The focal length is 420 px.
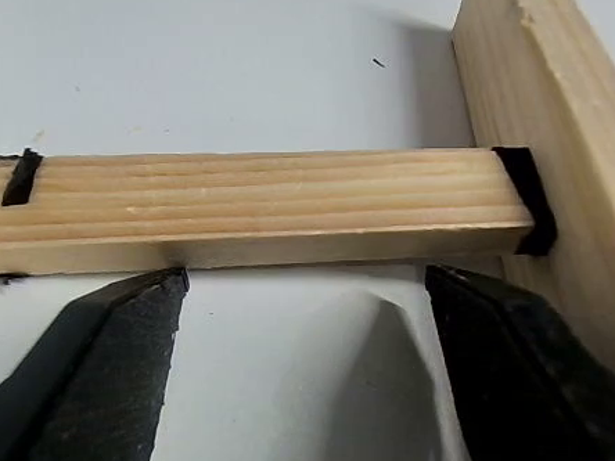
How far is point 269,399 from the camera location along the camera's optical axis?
0.298ft

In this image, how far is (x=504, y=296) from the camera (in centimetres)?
6.8

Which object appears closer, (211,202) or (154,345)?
(154,345)

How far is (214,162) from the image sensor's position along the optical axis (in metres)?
0.10

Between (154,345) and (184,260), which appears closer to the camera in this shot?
(154,345)

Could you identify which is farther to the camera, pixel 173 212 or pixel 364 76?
pixel 364 76

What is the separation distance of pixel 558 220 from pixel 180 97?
0.368 feet

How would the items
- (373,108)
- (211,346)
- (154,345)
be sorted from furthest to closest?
(373,108) > (211,346) > (154,345)

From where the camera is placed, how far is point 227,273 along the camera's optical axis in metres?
0.11

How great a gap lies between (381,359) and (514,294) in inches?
1.54

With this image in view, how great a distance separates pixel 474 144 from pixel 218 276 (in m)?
0.09

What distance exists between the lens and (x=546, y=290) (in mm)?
97

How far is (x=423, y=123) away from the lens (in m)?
0.14

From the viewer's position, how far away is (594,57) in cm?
11.0

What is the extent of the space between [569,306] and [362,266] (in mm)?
47

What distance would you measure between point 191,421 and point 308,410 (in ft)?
0.08

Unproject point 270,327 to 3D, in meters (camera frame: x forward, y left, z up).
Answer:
(0.101, 0.009, -0.024)

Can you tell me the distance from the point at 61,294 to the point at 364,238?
7.4 cm

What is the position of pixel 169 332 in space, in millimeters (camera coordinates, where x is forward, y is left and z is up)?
(85, 29, -21)

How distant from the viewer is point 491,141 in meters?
0.13

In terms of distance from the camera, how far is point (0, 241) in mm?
92

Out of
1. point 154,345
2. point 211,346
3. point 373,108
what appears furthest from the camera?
point 373,108

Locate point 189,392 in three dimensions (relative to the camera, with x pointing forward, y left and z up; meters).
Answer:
(0.091, 0.026, -0.036)
